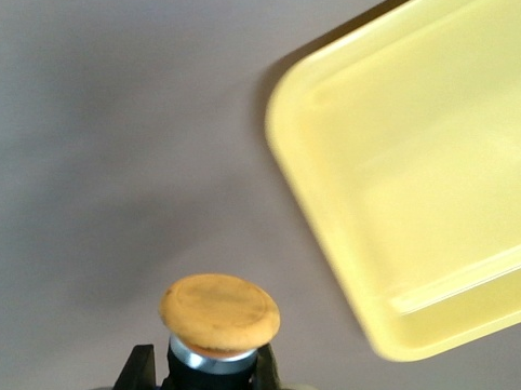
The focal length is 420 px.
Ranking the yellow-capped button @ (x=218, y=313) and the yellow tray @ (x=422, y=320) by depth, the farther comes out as the yellow tray.
